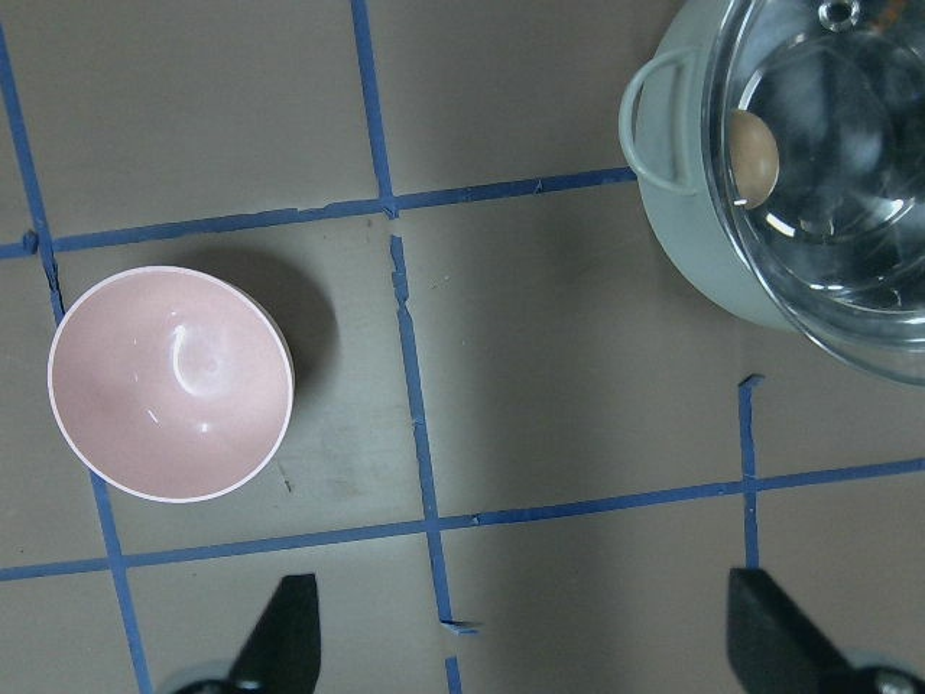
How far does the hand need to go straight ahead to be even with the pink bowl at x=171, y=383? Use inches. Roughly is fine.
12 inches.
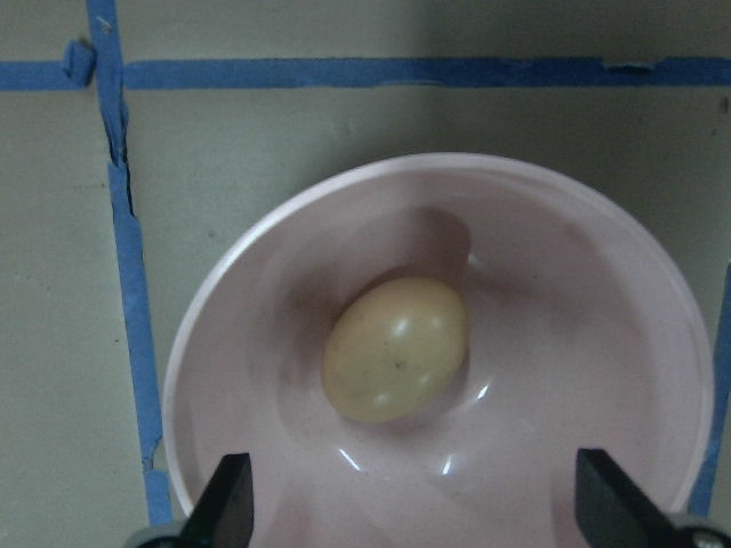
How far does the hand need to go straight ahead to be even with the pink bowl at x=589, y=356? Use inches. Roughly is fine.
1 inch.
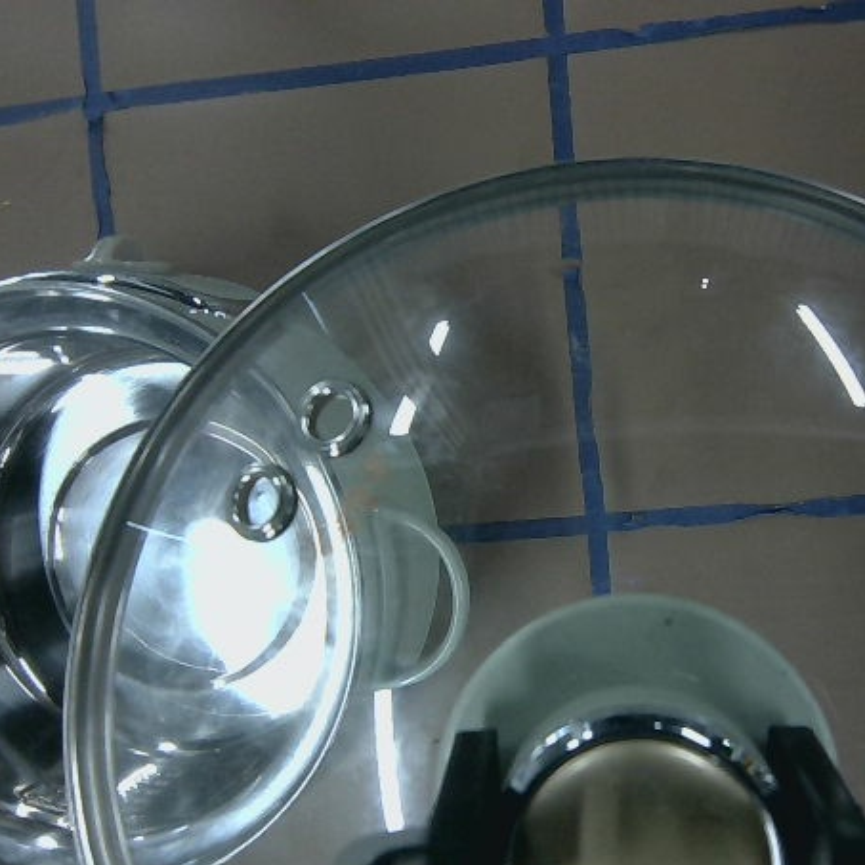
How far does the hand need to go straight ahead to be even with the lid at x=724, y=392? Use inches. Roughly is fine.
11 inches.
